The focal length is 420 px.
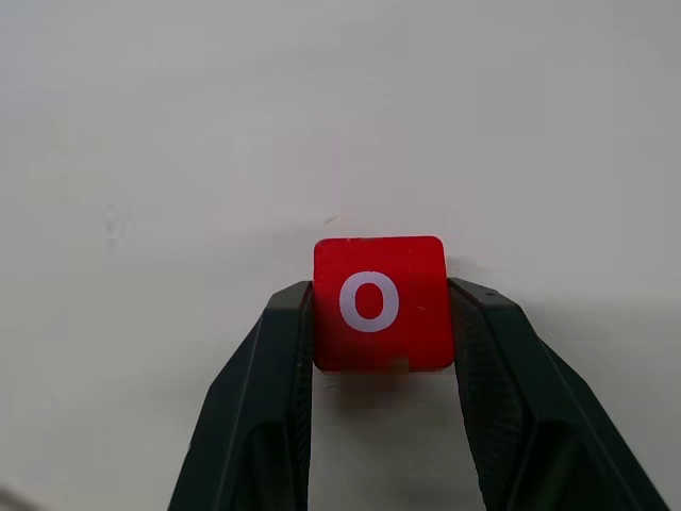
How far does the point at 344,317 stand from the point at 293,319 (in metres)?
0.02

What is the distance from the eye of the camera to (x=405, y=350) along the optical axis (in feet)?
0.29

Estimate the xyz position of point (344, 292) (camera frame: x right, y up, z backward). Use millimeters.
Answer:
(2, -8, -92)

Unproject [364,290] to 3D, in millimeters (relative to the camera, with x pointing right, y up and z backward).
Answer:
(7, -8, -92)

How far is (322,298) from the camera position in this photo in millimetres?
93

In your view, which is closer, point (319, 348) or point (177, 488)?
point (177, 488)

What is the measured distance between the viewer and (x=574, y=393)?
0.06 meters

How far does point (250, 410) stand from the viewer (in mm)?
60

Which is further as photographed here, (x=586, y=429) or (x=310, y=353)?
(x=310, y=353)

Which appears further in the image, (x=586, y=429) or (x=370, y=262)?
(x=370, y=262)

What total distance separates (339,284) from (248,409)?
0.127 feet

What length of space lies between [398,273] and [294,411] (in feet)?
0.14

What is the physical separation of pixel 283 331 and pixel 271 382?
0.42 inches

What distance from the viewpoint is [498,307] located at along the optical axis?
76mm

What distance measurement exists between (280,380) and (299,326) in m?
0.01

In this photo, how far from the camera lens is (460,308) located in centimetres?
8.6

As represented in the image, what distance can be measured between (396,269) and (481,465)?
4.1 cm

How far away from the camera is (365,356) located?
0.09m

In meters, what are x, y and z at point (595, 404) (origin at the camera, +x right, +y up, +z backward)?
(0.039, -0.022, -0.062)

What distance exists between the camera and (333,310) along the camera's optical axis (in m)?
0.09

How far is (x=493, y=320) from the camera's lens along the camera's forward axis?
7.2cm
